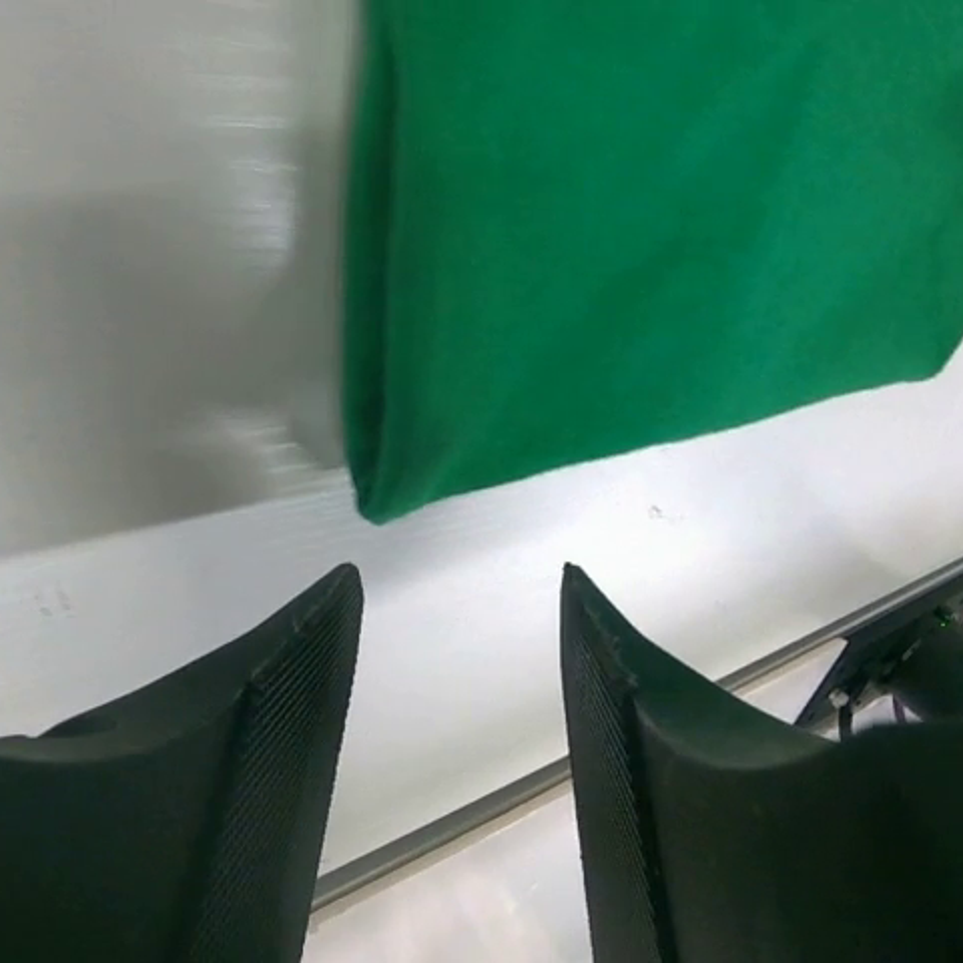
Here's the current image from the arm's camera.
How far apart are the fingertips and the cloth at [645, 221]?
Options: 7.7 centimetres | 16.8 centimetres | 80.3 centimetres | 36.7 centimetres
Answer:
7.7 centimetres
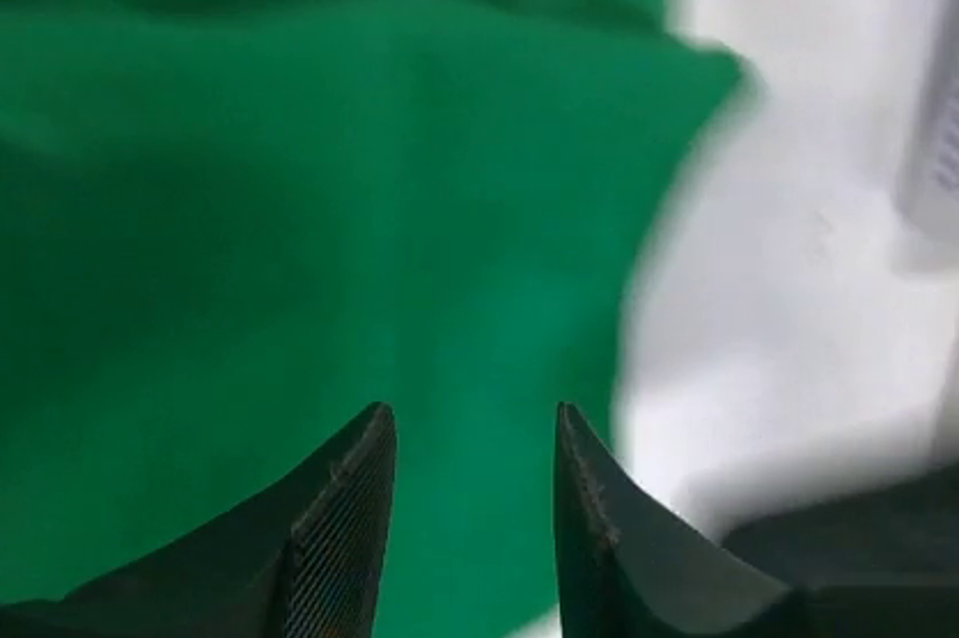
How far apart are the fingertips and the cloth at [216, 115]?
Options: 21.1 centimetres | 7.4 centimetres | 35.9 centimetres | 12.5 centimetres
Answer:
7.4 centimetres
